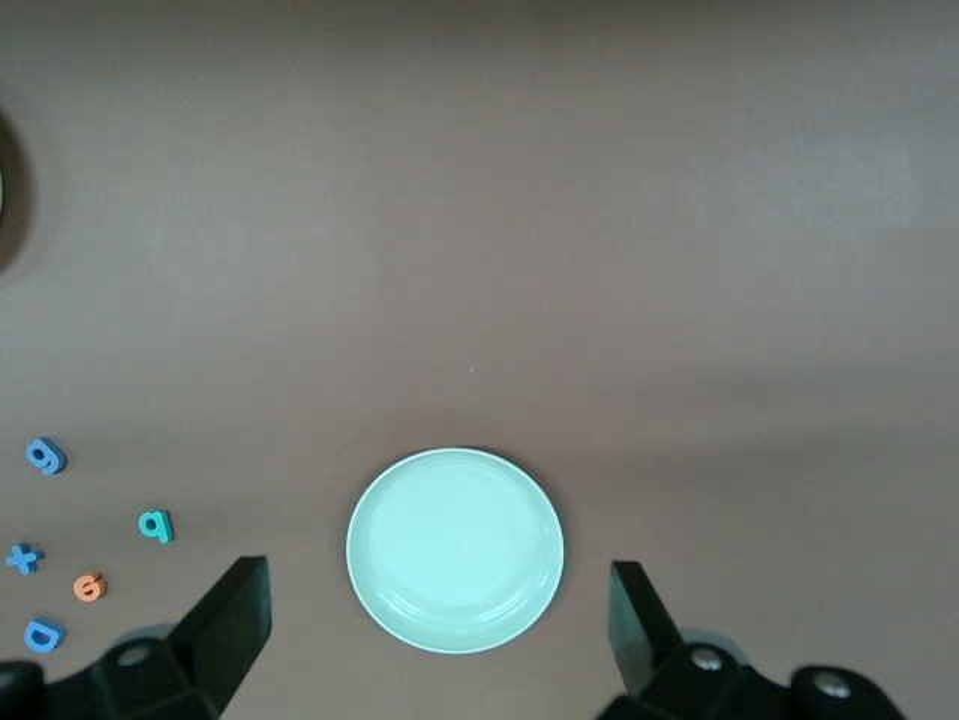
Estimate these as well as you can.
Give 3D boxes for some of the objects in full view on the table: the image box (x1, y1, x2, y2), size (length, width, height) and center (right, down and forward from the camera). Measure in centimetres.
turquoise plate: [346, 448, 563, 654]; [19.4, 19.1, 1.7]; [-2.3, 18.0, 54.3] cm

